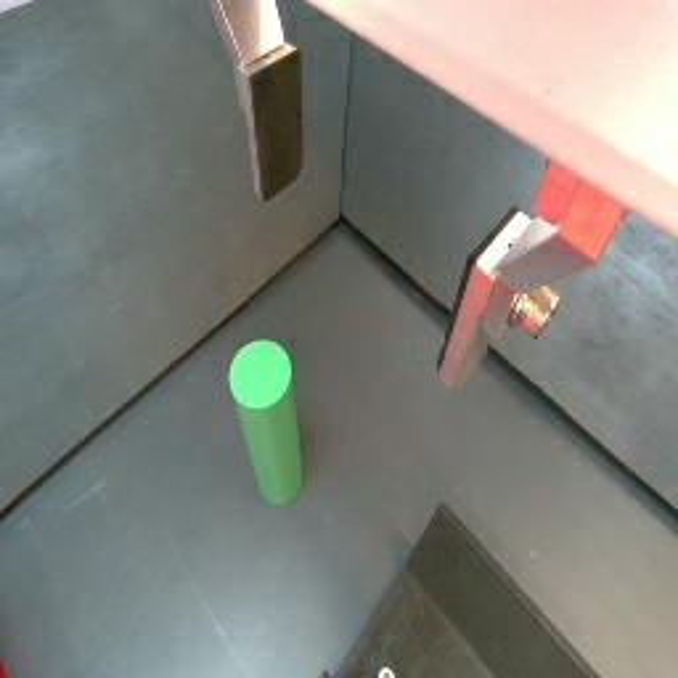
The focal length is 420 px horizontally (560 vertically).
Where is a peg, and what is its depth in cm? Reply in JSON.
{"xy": [268, 419], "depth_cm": 21.6}
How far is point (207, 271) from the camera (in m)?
0.343
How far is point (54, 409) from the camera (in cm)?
29.1
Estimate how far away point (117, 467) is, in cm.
30.0
